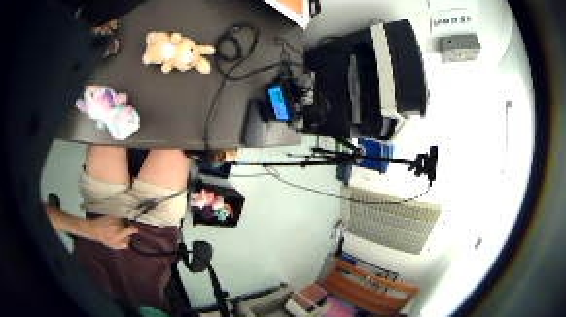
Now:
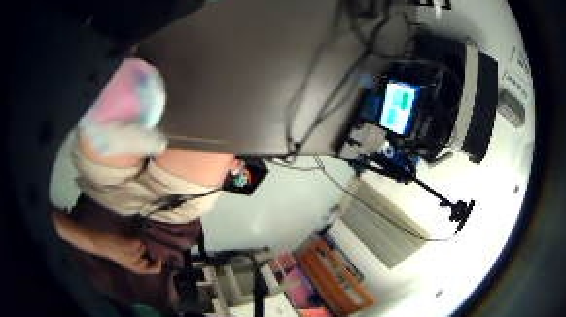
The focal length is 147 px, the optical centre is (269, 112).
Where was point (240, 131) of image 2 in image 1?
[175, 136]
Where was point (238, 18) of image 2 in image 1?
[164, 87]
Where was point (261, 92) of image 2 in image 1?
[180, 115]
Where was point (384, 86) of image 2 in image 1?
[268, 94]
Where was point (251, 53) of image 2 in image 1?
[172, 99]
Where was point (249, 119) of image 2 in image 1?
[178, 129]
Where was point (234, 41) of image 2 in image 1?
[164, 96]
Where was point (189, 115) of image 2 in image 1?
[151, 131]
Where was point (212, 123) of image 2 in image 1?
[161, 133]
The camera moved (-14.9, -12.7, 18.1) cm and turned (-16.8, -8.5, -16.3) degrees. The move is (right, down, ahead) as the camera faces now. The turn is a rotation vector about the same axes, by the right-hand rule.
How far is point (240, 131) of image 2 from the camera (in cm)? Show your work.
In image 1: (175, 136)
Lens distortion: too large to triangulate
Estimated depth: about 18.3 cm
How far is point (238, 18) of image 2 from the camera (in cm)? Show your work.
In image 1: (164, 87)
Lens distortion: too large to triangulate
Estimated depth: about 13.6 cm
